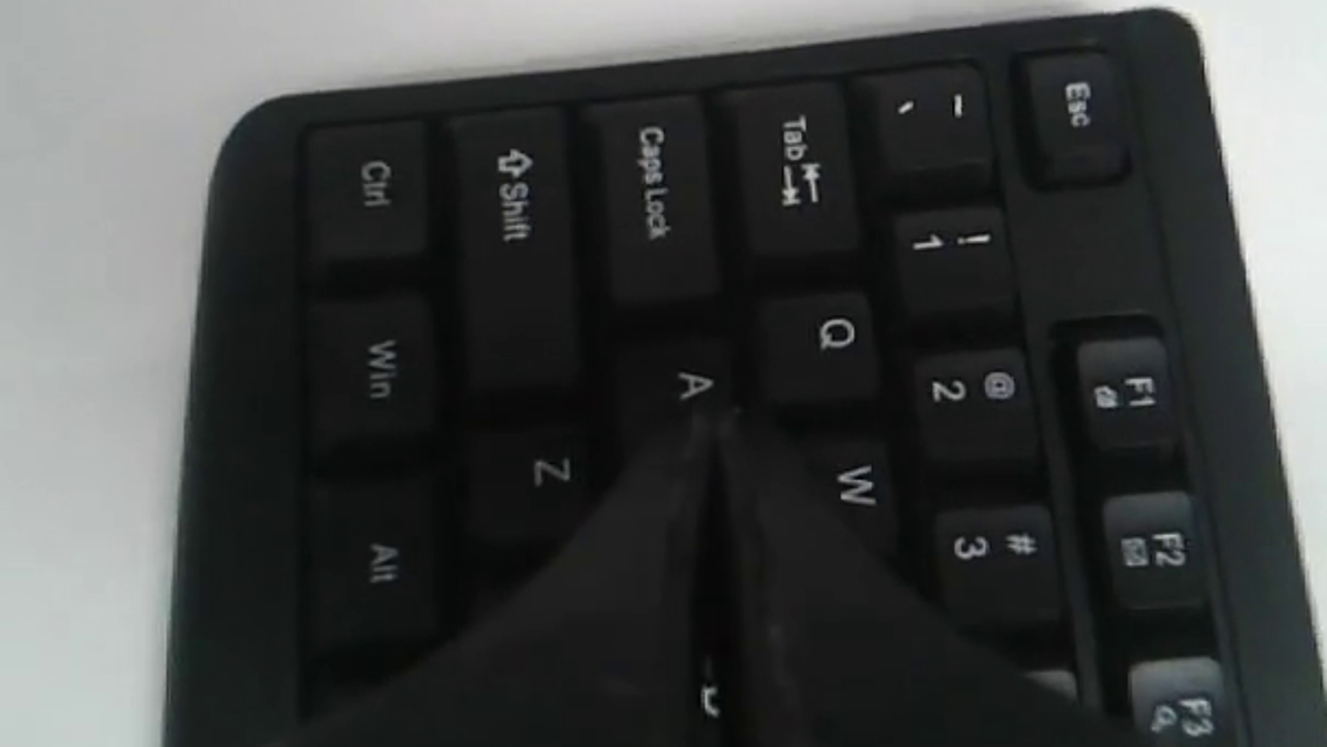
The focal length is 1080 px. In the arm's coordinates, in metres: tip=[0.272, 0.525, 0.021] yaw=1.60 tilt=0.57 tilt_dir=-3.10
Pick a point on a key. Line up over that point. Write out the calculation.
Key: pixel (697, 386)
Spot straight below the gripper: (706, 535)
Gap right in the image ≈ -0.001 m
Gap up in the image ≈ 0.019 m
Image right, in the arm's axes = (cos(yaw), sin(yaw)) = (cos(1.60), sin(1.60)) = (-0.029, 1.000)
Image up, in the arm's axes = (-sin(yaw), cos(yaw)) = (-1.000, -0.029)
Move = gap right × image right + gap up × image up = -0.001 × (-0.029, 1.000) + 0.019 × (-1.000, -0.029) = (-0.019, -0.002) m
New position = tip + move = (0.272, 0.525) + (-0.019, -0.002) = (0.253, 0.523) m
Distance to move = √((-0.019)² + (-0.002)²) = 0.019 m
Already lined up (within 0.02 m)? 0.019 < 0.02, so yes
